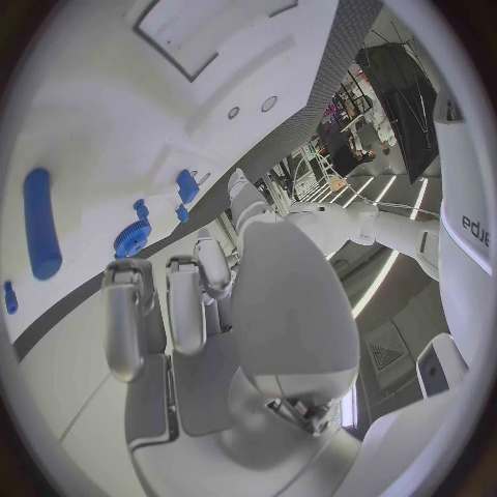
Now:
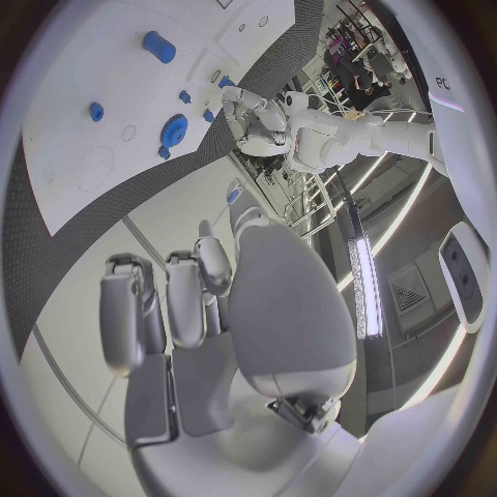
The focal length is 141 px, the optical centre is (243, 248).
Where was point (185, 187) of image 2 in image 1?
hidden
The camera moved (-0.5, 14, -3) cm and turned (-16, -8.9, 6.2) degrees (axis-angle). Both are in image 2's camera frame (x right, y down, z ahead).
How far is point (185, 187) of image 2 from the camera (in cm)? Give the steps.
Match in image 1: hidden, so can't triangulate
Depth by eye ~ 110.9 cm
